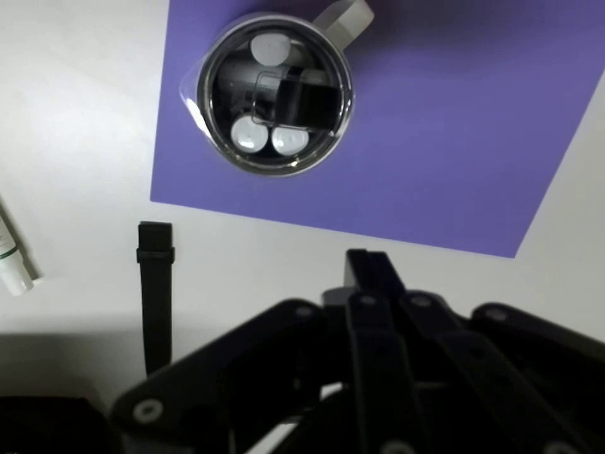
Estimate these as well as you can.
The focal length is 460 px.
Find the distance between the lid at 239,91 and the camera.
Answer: 0.254 meters
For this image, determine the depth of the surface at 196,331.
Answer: 0.427 meters
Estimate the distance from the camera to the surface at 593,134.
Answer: 0.391 meters
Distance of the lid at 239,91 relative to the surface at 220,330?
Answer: 0.250 meters
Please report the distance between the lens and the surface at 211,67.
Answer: 0.240 meters
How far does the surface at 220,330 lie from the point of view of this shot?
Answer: 0.431 meters
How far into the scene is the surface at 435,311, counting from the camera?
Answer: 0.125 meters
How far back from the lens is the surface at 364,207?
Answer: 0.393 meters
